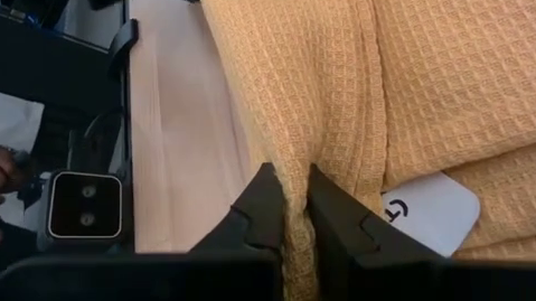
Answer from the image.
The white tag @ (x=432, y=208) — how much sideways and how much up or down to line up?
3.8 centimeters right / 0.4 centimeters down
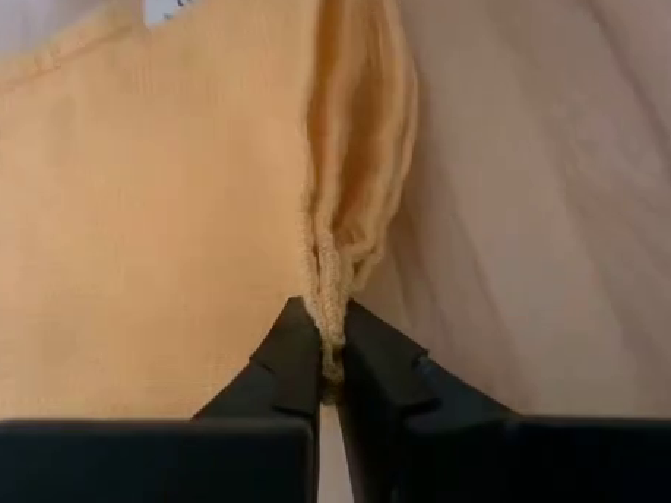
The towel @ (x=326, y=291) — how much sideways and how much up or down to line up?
0.2 centimeters right / 0.8 centimeters up
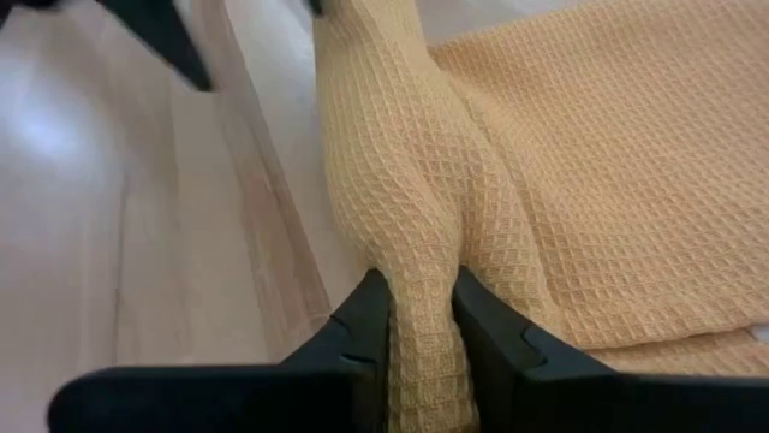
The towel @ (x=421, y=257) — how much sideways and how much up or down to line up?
0.3 centimeters left / 1.7 centimeters up
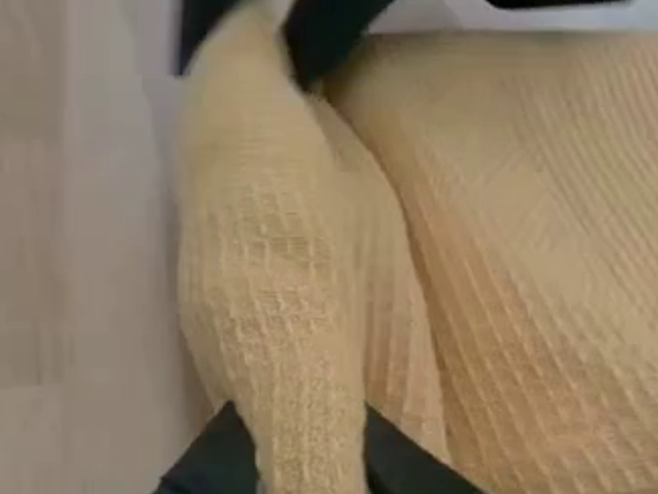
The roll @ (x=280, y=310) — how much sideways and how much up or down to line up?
0.5 centimeters left / 2.2 centimeters up
